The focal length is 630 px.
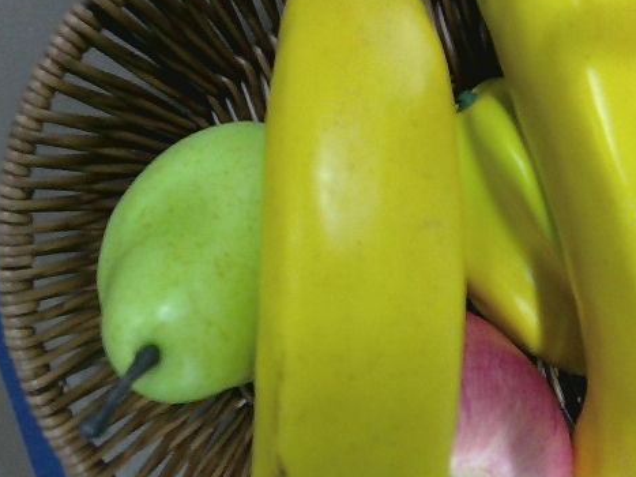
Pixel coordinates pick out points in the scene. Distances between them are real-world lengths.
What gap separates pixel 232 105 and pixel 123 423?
10.8cm

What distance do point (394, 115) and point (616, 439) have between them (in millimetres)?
97

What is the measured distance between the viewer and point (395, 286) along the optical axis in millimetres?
109

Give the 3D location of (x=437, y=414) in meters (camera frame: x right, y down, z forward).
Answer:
(0.022, 0.032, 0.114)

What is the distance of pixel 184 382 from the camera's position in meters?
0.130

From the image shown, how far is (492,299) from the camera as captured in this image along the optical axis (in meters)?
0.183

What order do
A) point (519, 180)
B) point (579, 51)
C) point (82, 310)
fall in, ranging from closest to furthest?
point (579, 51) → point (519, 180) → point (82, 310)

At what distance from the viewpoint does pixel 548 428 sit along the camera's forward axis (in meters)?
0.164

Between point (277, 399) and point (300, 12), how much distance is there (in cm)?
7.6

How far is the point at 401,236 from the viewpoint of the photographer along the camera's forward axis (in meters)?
0.109

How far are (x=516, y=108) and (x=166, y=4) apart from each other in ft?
0.322

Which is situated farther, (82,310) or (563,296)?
(82,310)

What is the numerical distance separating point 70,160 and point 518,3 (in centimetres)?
12.4

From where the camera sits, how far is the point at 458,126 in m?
0.175

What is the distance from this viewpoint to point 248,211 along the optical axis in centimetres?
14.5

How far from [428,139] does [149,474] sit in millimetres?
146

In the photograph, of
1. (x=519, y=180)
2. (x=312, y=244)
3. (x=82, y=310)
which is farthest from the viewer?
(x=82, y=310)

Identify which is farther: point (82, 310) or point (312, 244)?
point (82, 310)

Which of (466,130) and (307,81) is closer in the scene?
(307,81)

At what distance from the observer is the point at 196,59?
7.46 inches

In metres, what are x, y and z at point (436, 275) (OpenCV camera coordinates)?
(0.021, 0.007, 0.111)

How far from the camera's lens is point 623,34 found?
0.129m

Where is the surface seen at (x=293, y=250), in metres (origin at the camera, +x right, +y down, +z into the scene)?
(-0.004, 0.002, 0.110)
